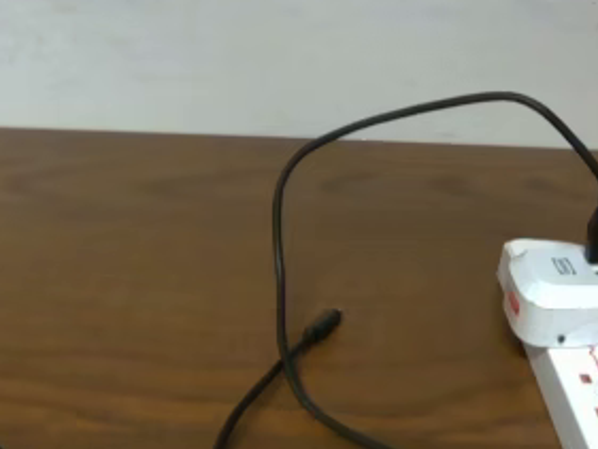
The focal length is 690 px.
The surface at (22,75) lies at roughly 60.3 cm from the camera.
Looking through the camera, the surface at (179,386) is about 34.6 cm away.
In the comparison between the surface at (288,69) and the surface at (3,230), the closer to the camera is the surface at (3,230).
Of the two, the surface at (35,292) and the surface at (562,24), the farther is the surface at (562,24).
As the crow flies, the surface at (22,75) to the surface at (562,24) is 45.5 cm.
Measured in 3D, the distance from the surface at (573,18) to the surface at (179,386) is 43.3 cm.
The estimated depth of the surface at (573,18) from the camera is 55.6 cm.
